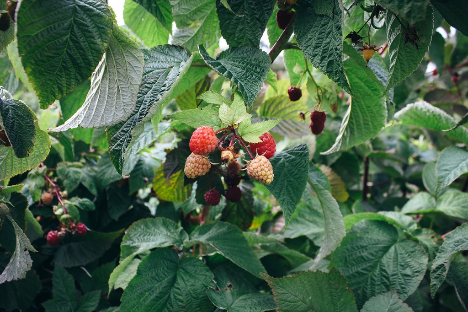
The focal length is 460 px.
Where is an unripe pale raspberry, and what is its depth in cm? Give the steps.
Position in the image: (260, 170)
Opposite edges: (253, 159), (270, 182)
Apparent size = √((270 − 253)² + (182 − 159)²) = 29 px
Physical size ≈ 1.9 cm
Depth = focal length × physical size / apparent size = 460 × 1.9 / 29 = 30.1 cm
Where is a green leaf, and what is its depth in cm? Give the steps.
Position in the image: (148, 97)
Opposite edges: (112, 161), (178, 46)
Apparent size = √((178 − 112)² + (161 − 46)²) = 133 px
Physical size ≈ 9.6 cm
Depth = focal length × physical size / apparent size = 460 × 9.6 / 133 = 33.2 cm
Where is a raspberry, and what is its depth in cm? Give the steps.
Position in the image: (203, 141)
Opposite edges: (193, 153), (212, 128)
Apparent size = √((212 − 193)² + (153 − 128)²) = 31 px
Physical size ≈ 2.1 cm
Depth = focal length × physical size / apparent size = 460 × 2.1 / 31 = 31.2 cm
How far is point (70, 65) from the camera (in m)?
0.314
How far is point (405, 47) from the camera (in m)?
0.342
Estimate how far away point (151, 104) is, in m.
0.323
